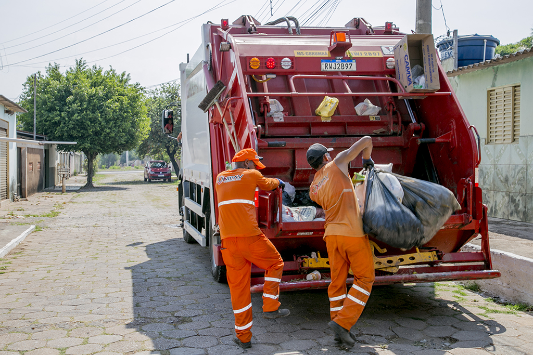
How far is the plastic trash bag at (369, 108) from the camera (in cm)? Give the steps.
Endpoints: (354, 107), (381, 107)
True span ≈ 28.3 cm
Span in pixels = 381 - 354 = 27 px
Focal length ≈ 480 px
Distance = focal length · true span / span in pixels = 480 · 28.3 / 27 = 503.1 cm
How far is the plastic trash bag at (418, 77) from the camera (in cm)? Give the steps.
Endpoints: (417, 64), (420, 88)
True span ≈ 24.8 cm
Span in pixels = √((420 - 417)² + (88 - 64)²) = 24 px
Distance = focal length · true span / span in pixels = 480 · 24.8 / 24 = 496.0 cm
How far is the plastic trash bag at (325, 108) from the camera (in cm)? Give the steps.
Endpoints: (332, 97), (321, 121)
True span ≈ 26.6 cm
Span in pixels = √((332 - 321)² + (121 - 97)²) = 26 px
Distance = focal length · true span / span in pixels = 480 · 26.6 / 26 = 491.1 cm
